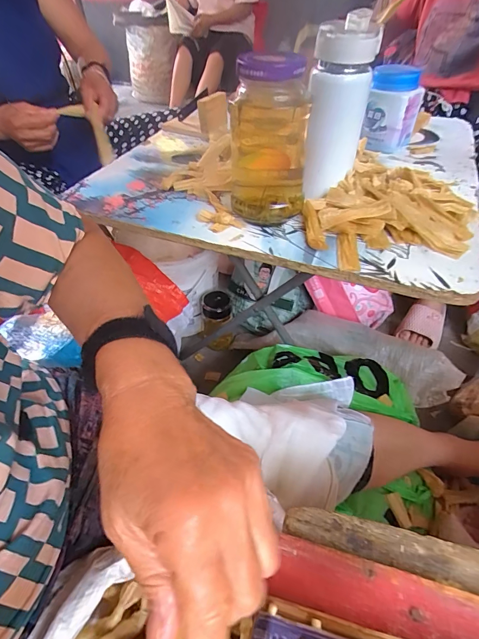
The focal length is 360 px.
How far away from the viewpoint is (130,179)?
574 mm

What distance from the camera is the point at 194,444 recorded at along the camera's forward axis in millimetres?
184

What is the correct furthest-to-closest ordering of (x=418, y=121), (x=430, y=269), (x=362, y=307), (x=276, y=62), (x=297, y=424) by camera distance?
(x=362, y=307) > (x=418, y=121) > (x=297, y=424) > (x=430, y=269) > (x=276, y=62)

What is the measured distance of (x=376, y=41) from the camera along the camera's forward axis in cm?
40.0

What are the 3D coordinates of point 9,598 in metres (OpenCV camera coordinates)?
(-0.172, 0.209, 0.269)

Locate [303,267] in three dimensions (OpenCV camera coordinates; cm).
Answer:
(7.5, -6.1, 42.1)

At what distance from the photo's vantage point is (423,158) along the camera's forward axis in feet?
2.052

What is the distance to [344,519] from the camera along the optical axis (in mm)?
279

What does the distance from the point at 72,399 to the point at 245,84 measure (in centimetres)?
39.3

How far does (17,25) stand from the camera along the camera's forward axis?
76.1cm

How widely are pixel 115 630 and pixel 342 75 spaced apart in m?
0.632

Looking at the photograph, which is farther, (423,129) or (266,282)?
(266,282)

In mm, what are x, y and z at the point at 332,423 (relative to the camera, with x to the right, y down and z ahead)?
(124, 139, 481)

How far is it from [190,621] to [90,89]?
0.874 m

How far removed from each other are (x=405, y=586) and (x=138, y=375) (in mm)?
226

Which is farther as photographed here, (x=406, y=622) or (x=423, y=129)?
(x=423, y=129)

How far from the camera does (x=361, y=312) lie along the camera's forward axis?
91.1 centimetres

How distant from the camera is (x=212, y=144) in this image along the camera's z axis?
629 mm

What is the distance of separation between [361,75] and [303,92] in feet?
0.287

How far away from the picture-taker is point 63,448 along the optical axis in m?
0.351

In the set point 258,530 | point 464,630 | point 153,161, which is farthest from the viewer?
point 153,161

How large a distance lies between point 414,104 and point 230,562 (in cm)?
70.9

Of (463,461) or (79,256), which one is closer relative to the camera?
(79,256)
